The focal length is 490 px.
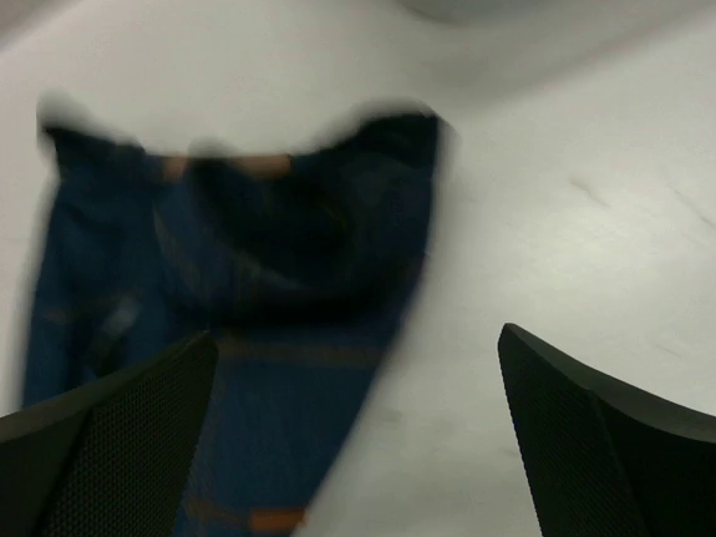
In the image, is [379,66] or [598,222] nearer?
[598,222]

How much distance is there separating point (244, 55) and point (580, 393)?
0.394m

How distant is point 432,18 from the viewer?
350 mm

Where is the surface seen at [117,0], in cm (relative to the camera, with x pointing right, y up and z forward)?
(-22.6, 25.2, 46.6)

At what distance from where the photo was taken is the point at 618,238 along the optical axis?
0.278m

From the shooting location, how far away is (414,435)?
0.954ft

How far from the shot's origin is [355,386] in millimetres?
284

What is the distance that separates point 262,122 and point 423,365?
223 mm

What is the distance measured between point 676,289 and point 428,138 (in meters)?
0.161

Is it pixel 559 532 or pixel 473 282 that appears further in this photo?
pixel 473 282

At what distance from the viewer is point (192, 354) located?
0.131 m

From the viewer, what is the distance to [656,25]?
0.297m

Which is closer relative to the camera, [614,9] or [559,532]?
[559,532]

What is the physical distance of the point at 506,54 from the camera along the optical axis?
32.6cm

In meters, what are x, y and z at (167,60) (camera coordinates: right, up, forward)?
(-0.166, 0.181, 0.431)

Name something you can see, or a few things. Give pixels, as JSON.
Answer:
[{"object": "waist", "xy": [259, 283]}]

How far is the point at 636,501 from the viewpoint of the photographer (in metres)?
0.069
